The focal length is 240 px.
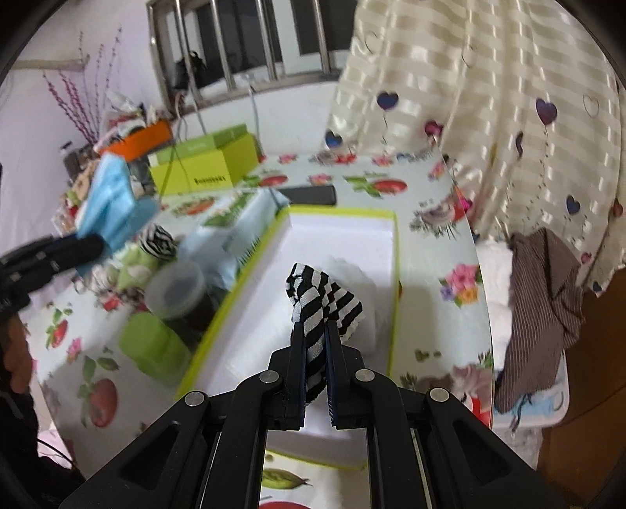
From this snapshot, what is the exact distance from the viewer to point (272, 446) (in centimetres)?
14.4

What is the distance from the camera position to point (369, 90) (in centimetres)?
38.9

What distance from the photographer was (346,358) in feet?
0.299

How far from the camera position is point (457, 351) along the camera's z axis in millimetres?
177

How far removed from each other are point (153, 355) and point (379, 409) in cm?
18.8

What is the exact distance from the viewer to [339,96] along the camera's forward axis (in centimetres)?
43.3

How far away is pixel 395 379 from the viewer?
17.7 centimetres

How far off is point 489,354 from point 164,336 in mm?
281

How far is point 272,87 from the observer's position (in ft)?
1.564

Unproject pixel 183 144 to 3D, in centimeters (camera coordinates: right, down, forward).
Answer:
(-29.6, -28.0, 44.4)

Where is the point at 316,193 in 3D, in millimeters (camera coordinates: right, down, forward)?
(7, -127, 407)

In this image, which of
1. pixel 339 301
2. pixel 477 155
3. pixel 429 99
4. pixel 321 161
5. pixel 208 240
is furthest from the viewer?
pixel 321 161

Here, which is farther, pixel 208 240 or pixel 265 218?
pixel 265 218

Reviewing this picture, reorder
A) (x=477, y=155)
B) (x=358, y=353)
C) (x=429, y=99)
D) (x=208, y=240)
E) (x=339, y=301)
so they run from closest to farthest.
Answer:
(x=358, y=353) → (x=339, y=301) → (x=208, y=240) → (x=429, y=99) → (x=477, y=155)

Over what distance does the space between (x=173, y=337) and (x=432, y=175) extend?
457mm

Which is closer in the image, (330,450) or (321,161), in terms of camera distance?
(330,450)

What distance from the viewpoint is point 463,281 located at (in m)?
0.219

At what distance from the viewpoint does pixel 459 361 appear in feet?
0.558

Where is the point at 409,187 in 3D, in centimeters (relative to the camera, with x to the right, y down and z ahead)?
(17.6, -14.3, 39.8)

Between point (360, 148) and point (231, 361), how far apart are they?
0.513 metres

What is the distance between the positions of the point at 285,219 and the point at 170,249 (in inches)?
7.49

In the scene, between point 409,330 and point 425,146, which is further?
point 425,146

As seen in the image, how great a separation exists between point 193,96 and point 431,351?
849 millimetres
